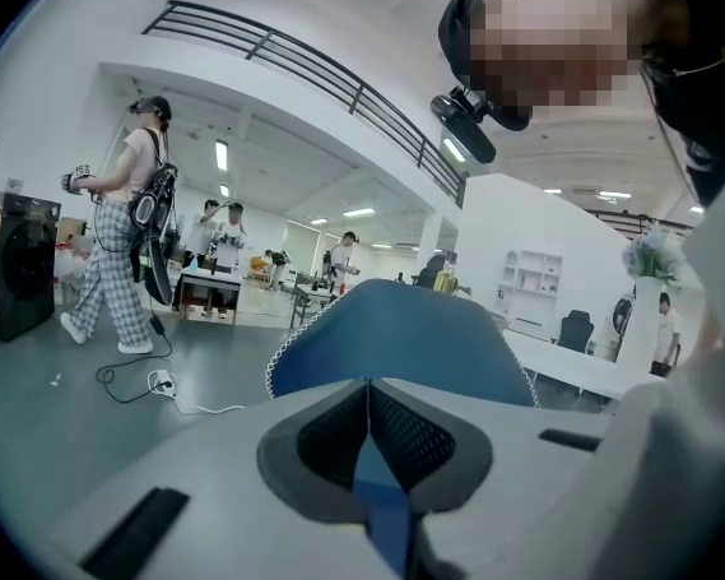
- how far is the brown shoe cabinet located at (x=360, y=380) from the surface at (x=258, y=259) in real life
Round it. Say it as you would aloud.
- no brown shoe cabinet visible
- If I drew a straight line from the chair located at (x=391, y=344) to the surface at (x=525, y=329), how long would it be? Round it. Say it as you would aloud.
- three hundred twenty-seven centimetres
